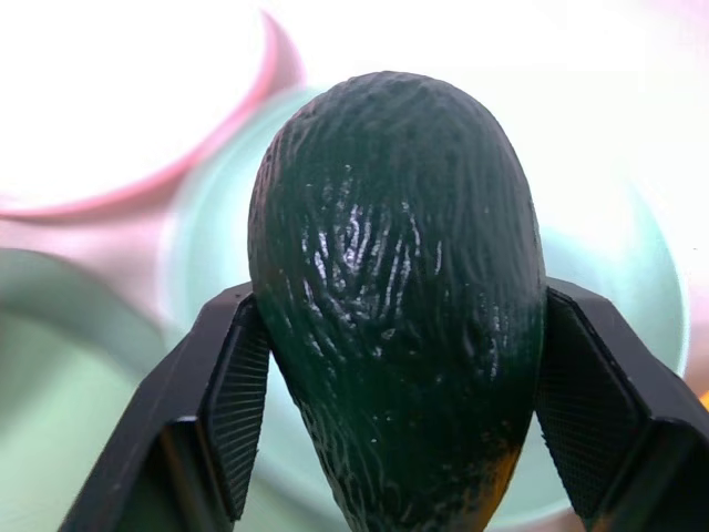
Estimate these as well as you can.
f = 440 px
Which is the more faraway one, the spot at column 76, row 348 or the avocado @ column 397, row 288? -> spot at column 76, row 348
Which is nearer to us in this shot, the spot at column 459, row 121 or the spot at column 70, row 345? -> spot at column 459, row 121
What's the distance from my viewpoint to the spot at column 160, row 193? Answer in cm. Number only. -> 20.0
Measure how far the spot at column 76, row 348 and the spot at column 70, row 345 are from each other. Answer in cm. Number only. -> 0.3
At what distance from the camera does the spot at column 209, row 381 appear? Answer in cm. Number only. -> 6.3
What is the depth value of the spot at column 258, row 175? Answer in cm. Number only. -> 8.6
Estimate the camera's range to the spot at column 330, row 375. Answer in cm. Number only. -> 6.7
